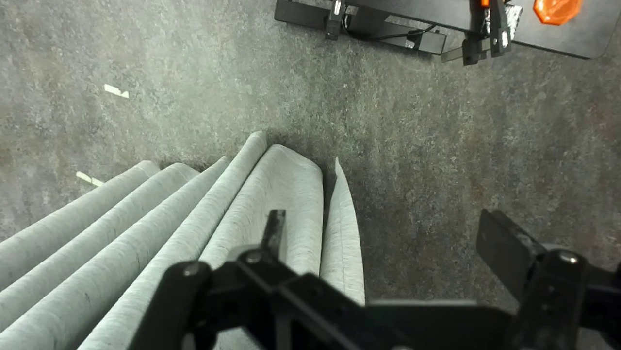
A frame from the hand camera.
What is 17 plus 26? 17 plus 26 is 43.
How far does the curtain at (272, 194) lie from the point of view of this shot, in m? 0.93
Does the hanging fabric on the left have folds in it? Yes, the fabric hangs in several long folds.
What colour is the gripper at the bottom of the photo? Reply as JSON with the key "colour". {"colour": "black"}
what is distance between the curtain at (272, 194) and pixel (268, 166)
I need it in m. 0.13
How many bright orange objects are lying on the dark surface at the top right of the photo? There is one bright orange object at the top right.
